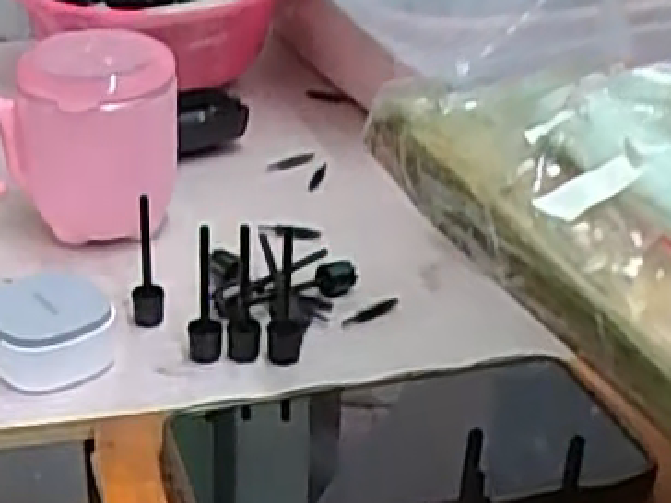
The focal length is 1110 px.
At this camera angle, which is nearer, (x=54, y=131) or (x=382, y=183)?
(x=54, y=131)

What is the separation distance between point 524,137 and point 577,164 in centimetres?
2.1

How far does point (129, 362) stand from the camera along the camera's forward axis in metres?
0.474

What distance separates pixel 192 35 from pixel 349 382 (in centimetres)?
30.1

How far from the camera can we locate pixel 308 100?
2.420 feet

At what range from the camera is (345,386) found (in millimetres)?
445

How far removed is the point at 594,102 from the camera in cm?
31.1

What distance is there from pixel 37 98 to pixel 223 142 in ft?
0.542

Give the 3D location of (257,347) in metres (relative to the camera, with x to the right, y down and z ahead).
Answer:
(-0.034, 0.041, 0.478)

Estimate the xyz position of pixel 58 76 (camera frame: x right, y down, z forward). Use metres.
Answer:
(-0.130, -0.083, 0.511)

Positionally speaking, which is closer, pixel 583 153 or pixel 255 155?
pixel 583 153

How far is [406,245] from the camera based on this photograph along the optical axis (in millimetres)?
577

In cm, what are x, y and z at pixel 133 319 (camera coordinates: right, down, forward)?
(-9.3, 3.2, 50.6)

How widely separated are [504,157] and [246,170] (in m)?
0.346

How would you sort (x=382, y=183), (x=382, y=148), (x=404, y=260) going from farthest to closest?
(x=382, y=183)
(x=404, y=260)
(x=382, y=148)

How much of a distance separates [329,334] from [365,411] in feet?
0.146

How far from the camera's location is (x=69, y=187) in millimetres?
545

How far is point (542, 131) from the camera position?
12.23 inches

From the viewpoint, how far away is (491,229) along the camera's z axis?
0.971 ft

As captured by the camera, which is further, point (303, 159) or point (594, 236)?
point (303, 159)

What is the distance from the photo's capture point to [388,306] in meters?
0.516

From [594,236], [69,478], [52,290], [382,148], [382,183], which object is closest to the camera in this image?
[594,236]

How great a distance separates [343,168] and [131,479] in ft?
0.971
